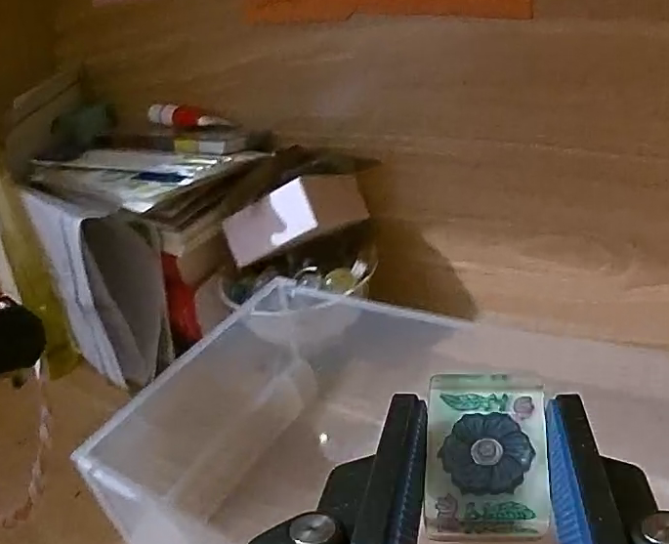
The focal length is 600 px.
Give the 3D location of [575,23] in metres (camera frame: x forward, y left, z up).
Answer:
(0.295, -0.128, 0.140)

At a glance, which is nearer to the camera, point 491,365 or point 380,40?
point 491,365

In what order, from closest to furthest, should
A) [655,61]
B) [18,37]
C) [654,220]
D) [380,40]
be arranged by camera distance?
[655,61] → [654,220] → [380,40] → [18,37]

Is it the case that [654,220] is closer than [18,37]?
Yes

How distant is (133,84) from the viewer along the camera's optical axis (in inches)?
19.55

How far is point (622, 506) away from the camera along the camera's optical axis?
0.250 feet

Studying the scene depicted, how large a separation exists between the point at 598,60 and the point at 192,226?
0.27 metres

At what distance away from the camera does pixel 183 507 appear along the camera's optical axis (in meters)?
0.29

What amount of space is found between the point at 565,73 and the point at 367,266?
171 mm

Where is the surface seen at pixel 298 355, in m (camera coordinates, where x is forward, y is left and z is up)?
(0.367, 0.023, -0.050)

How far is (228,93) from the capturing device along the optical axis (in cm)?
44.7

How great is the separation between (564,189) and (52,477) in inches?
14.57

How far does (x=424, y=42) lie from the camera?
0.35 metres

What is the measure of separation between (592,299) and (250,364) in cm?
22.0

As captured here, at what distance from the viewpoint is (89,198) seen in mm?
373

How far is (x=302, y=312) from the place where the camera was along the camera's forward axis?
347mm

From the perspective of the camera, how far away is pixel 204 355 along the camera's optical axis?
0.30 m

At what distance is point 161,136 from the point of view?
44.4cm

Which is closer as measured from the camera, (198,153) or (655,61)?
(655,61)

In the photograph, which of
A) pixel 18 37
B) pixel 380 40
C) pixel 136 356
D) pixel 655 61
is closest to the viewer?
pixel 655 61

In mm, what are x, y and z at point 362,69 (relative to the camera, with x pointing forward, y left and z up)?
(380, -15, 132)

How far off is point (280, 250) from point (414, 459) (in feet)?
0.98

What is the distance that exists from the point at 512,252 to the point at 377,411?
137 millimetres
